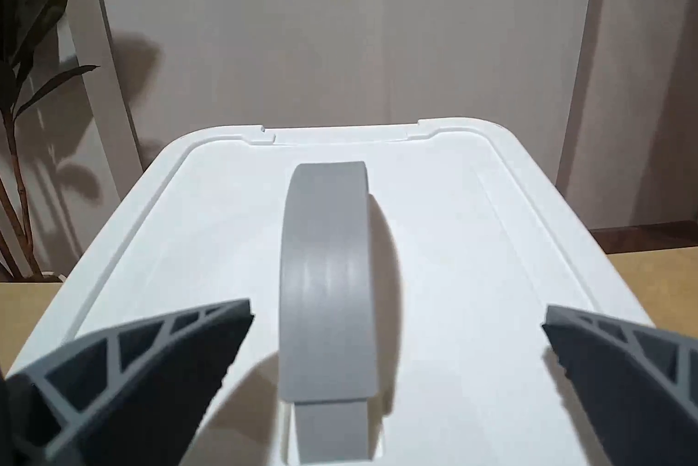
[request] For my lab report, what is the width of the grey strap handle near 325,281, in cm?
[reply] The width across the grey strap handle near 325,281 works out to 2.4 centimetres.
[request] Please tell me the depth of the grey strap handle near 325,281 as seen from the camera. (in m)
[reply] The camera sees the grey strap handle near 325,281 at a depth of 0.115 metres.
